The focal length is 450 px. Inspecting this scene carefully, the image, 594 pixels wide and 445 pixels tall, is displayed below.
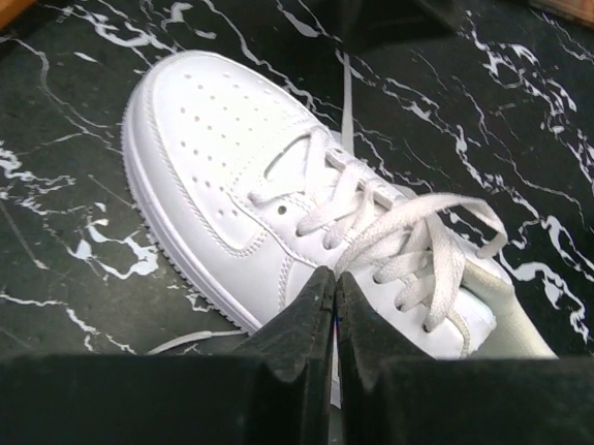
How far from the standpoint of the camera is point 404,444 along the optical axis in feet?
0.099

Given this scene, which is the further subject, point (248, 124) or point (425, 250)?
point (248, 124)

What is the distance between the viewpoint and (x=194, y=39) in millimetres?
278

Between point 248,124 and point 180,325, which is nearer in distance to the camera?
point 248,124

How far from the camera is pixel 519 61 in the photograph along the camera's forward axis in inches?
13.86

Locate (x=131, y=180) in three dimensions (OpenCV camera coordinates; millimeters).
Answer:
(-82, -21, 234)

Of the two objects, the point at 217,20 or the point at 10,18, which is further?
the point at 217,20

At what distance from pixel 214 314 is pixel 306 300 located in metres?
0.144

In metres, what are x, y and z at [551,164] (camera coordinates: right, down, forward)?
(0.203, -0.046, 0.338)

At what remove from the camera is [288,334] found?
9.1 centimetres

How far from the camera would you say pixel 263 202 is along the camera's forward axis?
0.642 feet

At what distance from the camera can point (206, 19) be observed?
283mm

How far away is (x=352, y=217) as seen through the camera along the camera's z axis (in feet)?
0.612

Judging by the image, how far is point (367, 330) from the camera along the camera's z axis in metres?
0.091

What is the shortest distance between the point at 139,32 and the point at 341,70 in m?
0.126

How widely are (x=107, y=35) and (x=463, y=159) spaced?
241 mm

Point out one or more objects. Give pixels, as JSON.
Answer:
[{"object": "laces", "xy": [396, 231]}]

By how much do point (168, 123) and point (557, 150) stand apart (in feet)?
0.989
